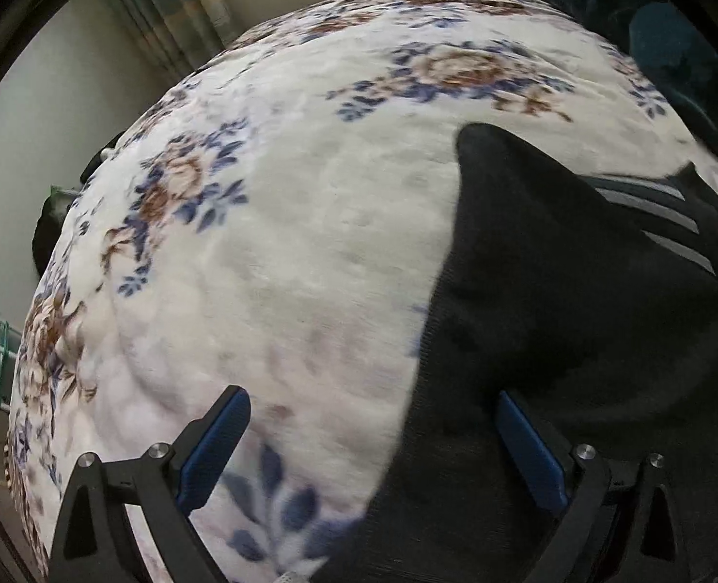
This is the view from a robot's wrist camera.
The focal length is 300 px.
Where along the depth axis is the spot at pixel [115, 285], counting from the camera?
174 millimeters
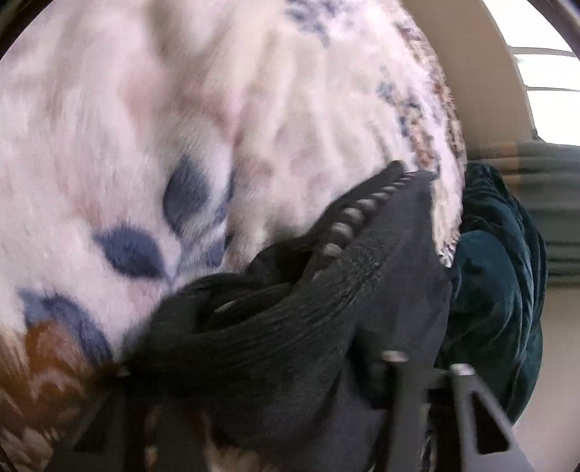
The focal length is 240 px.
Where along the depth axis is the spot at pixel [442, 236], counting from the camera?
372 millimeters
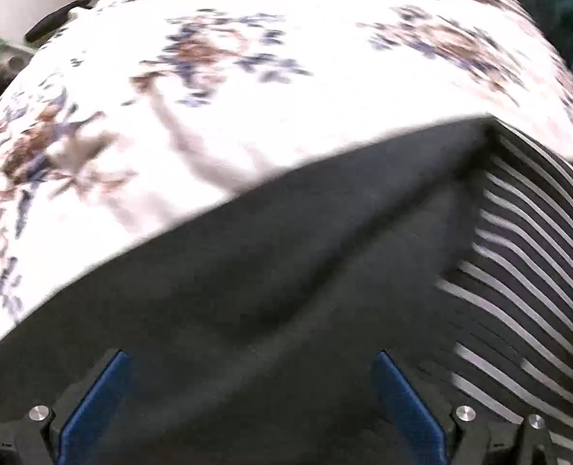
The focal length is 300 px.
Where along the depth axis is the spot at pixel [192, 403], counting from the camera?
132 millimeters
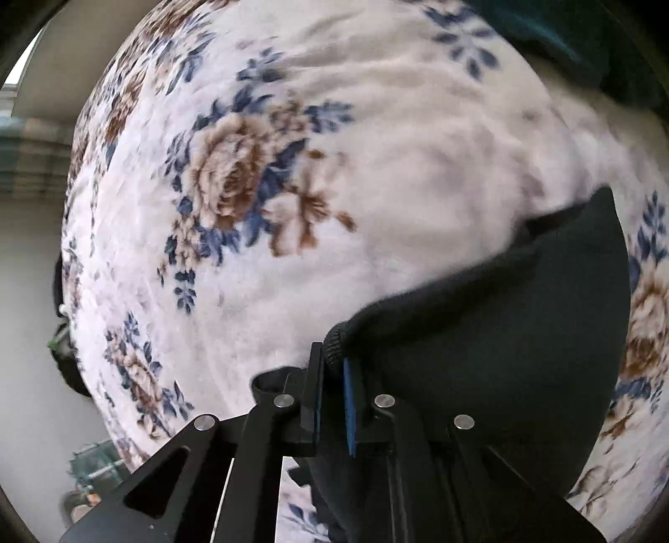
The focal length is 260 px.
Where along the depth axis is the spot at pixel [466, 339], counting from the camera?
130 millimeters
